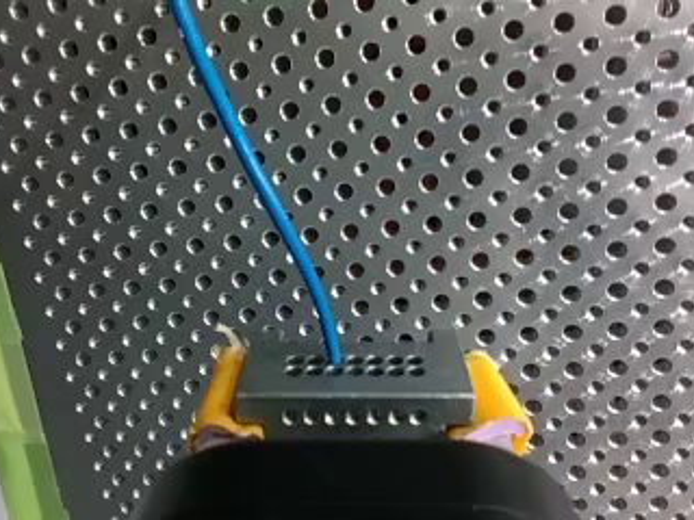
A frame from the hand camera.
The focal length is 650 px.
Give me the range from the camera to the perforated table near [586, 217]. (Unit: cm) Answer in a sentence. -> In camera coordinates, the perforated table near [586, 217] has a depth of 29.5 cm.
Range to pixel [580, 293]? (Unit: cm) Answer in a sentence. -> Pixel [580, 293] is at a depth of 30.8 cm.
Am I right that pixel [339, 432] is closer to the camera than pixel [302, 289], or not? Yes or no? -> Yes.
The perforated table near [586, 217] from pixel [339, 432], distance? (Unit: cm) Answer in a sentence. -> A straight line from the perforated table near [586, 217] to pixel [339, 432] would be 21.5 cm long.
